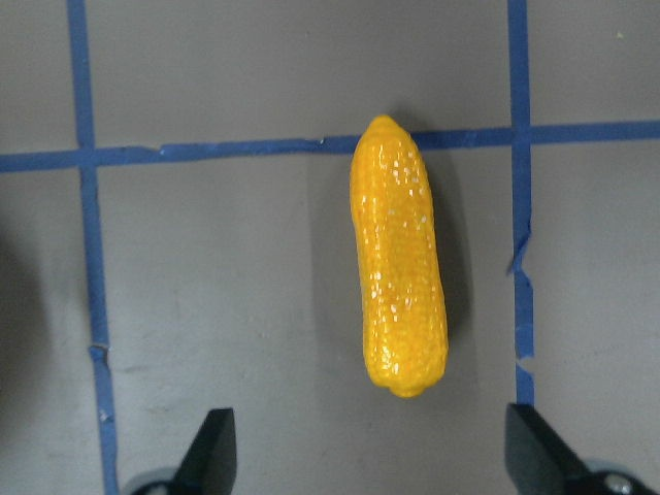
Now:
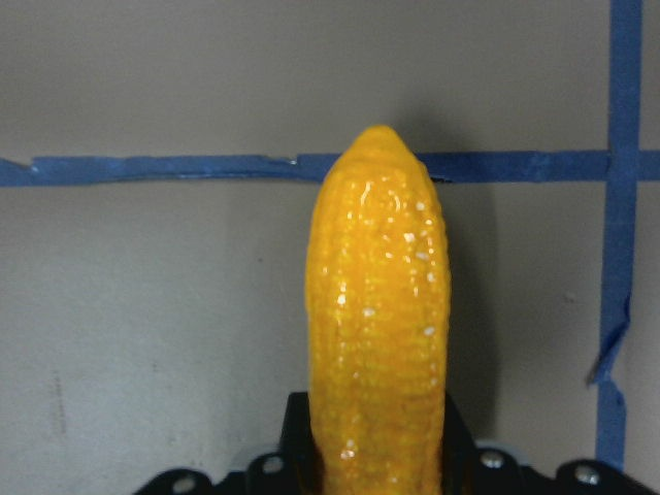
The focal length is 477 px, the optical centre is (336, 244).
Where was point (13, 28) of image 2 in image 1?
[148, 66]
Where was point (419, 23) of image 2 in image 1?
[394, 55]
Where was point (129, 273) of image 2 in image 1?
[221, 215]
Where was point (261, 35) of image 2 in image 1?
[299, 66]
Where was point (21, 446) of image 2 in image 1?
[152, 328]
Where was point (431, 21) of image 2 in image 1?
[402, 54]
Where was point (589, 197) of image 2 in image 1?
[502, 156]
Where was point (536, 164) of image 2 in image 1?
[469, 138]
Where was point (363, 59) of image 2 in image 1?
[361, 78]
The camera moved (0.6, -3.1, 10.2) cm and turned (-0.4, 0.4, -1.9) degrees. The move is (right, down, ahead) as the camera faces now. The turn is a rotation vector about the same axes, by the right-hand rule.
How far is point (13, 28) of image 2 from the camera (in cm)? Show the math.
In image 1: (148, 66)
Lens distortion: small
Corrected for the turn = (148, 66) rotated by (0.4, -0.4, 1.9) degrees = (150, 55)
Disparity in x = 150 - 13 = 137 px
Pixels from centre = 150 - 336 = -186 px
Depth = (focal length × move right - pixels from centre × move ahead) / disparity = (477 × 0.6 - (-186) × 10.2) / 137 = (286.2 - (-1897.2)) / 137 = 2183.4 / 137 = 15.9 cm
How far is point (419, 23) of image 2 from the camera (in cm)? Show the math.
In image 1: (394, 55)
Lens distortion: small
Corrected for the turn = (394, 55) rotated by (0.4, -0.4, 1.9) degrees = (397, 53)
Disparity in y = 53 - 23 = 30 px
Pixels from centre = 53 - 244 = -191 px
Depth = (focal length × move down - pixels from centre × move ahead) / disparity = (477 × (-3.1) - (-191) × 10.2) / 30 = (-1478.7 - (-1948.2)) / 30 = 469.5 / 30 = 15.7 cm
